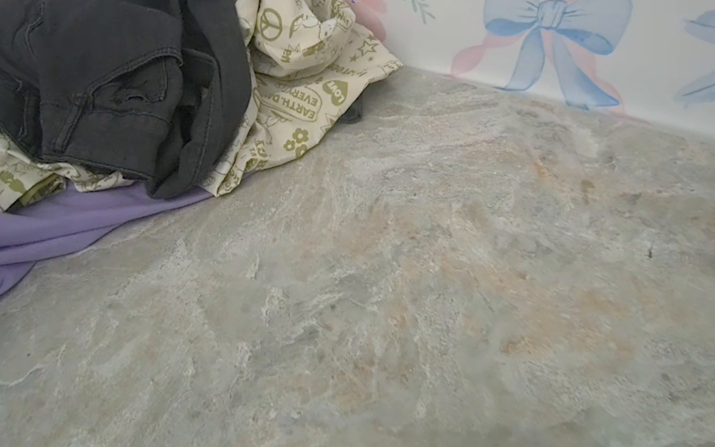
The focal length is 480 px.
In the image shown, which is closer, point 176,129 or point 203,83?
point 176,129

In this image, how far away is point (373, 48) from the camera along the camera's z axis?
568 millimetres

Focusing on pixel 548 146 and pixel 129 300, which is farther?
pixel 548 146

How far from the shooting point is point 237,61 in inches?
18.18

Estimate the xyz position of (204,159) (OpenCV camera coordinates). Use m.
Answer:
(-0.142, -0.056, 0.430)

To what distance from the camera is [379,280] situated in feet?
1.29

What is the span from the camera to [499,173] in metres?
0.47

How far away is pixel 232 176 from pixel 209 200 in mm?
32

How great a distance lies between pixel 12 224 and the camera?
1.317ft

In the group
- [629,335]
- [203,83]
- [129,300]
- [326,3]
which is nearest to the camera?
[629,335]

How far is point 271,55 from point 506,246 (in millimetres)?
303

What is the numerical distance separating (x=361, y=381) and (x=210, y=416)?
107 mm

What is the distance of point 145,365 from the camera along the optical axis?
35.7 cm

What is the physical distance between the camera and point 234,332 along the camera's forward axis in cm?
37.1

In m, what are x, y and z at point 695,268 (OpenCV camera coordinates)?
(0.261, 0.032, 0.385)

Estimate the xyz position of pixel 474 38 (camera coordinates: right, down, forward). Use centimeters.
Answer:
(13.4, -20.3, 56.1)

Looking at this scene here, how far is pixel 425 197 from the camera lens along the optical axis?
0.45 meters

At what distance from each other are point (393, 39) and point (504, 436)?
46.3cm

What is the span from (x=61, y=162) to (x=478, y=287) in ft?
1.27

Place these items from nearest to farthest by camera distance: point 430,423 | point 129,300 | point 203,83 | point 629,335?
point 430,423
point 629,335
point 129,300
point 203,83

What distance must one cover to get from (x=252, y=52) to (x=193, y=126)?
14.3cm

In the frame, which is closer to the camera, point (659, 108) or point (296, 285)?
point (296, 285)

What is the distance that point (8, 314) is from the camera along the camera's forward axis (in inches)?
15.45
